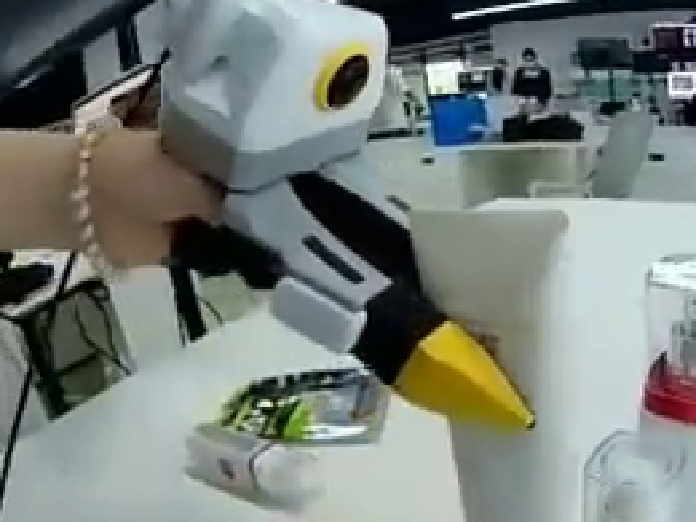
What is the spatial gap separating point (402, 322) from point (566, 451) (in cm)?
8.2

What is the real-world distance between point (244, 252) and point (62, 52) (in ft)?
2.347

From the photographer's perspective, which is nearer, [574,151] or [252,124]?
[252,124]

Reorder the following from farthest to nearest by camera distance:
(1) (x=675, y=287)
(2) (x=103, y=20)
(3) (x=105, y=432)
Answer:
1. (2) (x=103, y=20)
2. (3) (x=105, y=432)
3. (1) (x=675, y=287)

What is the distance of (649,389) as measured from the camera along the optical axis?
17.2 cm

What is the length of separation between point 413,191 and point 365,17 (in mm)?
2783

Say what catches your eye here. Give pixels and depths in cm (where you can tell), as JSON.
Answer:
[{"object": "small white box", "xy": [252, 464], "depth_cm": 36.1}, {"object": "tall clear pump bottle", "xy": [694, 424]}, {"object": "cream-white squeeze tube", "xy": [515, 501], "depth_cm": 19.8}, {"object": "shiny foil packet", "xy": [298, 408], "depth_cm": 47.1}]

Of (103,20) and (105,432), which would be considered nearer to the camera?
(105,432)

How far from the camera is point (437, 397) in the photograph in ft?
0.617

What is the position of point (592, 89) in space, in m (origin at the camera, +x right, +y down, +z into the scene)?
(2.280, -1.742, 4.946)

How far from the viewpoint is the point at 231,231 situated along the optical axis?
0.207 m

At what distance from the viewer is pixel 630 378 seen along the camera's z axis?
0.408 meters

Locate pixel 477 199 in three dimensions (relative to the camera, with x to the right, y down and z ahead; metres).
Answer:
(0.651, -0.325, 2.832)

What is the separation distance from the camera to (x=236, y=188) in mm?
200

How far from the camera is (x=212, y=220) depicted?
0.716 feet

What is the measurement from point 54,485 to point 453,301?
16.37 inches

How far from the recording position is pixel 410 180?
9.647 ft

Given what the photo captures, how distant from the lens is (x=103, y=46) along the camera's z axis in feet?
13.670
